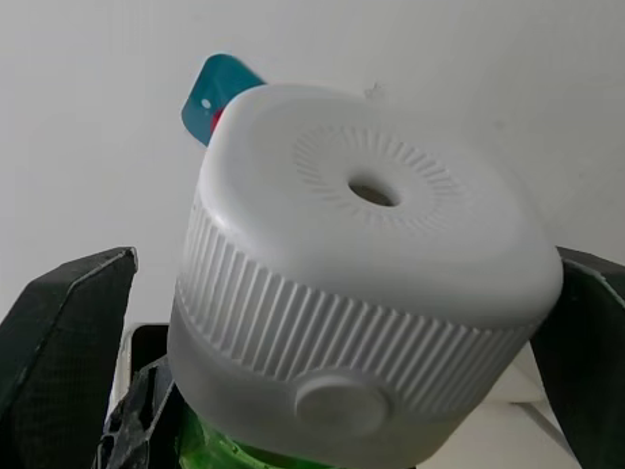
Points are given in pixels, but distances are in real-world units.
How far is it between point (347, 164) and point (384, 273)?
0.023m

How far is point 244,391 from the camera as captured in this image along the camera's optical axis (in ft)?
0.244

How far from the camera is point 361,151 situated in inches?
3.40

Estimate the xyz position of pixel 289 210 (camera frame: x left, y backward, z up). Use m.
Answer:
(0.003, -0.067, 0.003)

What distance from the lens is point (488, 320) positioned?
0.225 feet

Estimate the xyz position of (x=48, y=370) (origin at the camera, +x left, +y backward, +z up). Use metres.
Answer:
(0.033, -0.064, -0.017)

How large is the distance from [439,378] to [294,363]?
0.020 m

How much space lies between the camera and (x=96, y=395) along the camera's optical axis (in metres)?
0.077

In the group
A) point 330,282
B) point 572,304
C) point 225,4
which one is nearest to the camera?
point 330,282

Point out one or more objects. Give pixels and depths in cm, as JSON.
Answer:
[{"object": "white mosquito repellent heater", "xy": [364, 275], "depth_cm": 6.4}]

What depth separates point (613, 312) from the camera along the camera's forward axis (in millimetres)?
76

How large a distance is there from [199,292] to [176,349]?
1.8cm

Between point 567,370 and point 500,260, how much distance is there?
27 millimetres

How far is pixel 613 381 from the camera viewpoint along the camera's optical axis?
0.248 feet

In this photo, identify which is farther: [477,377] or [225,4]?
[225,4]

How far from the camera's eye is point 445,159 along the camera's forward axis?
9.1 centimetres

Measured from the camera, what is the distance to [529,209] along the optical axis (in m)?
0.084
